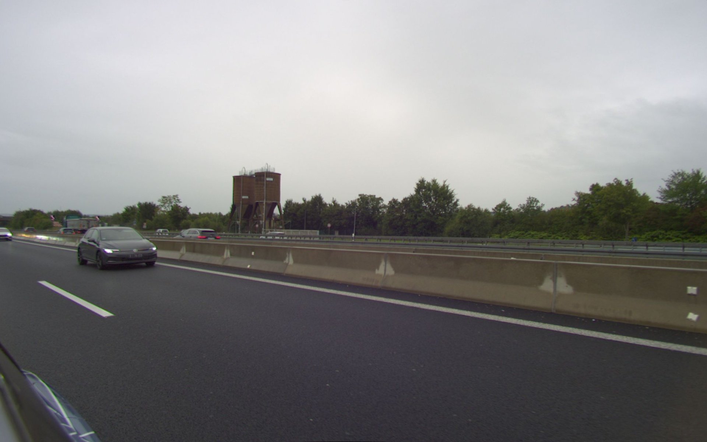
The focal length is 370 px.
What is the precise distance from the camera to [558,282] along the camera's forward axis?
19.9 feet

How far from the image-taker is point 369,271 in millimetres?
8690

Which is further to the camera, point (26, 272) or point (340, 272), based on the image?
point (26, 272)

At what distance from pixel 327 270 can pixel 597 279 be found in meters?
5.94

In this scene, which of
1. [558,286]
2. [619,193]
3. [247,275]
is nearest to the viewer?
[558,286]

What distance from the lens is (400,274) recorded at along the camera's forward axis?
8.20m

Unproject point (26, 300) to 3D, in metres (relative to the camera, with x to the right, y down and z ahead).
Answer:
(-6.59, 1.61, 7.54)

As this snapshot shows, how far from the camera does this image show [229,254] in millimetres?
13021

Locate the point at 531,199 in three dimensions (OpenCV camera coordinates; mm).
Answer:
(38002, -4080, 75854)

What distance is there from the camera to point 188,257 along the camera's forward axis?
14987mm

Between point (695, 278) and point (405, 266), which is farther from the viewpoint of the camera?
point (405, 266)

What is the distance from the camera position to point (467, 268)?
23.5 ft

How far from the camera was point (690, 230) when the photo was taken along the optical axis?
52.1m

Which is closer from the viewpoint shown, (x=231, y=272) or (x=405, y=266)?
(x=405, y=266)

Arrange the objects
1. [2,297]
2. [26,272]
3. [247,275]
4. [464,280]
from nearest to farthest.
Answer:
[464,280], [2,297], [247,275], [26,272]

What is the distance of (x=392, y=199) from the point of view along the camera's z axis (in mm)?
75711

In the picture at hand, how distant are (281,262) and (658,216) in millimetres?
65537

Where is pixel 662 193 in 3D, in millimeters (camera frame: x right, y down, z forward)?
(48752, -3943, 56872)

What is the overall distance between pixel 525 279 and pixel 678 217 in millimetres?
64595

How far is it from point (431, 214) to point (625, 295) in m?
65.4

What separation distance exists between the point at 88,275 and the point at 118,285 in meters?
2.97

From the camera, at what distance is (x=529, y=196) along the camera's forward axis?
252ft

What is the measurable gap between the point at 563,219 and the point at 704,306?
72482 mm
